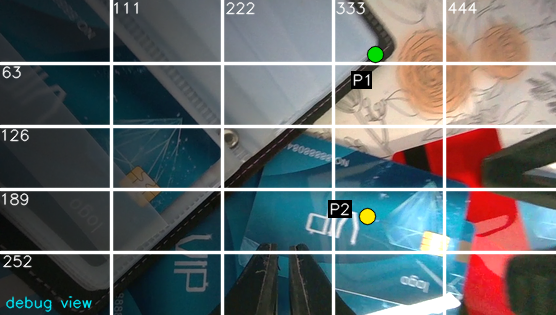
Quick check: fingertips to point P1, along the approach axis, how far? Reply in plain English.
I'd say 4.6 cm.
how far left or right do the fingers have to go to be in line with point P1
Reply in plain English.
Best guess: 3.5 cm to the right.
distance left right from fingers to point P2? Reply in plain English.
Looks like 3.2 cm to the right.
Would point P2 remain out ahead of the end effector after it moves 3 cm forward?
nope
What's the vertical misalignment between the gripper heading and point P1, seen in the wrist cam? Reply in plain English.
About 6.1 cm up.
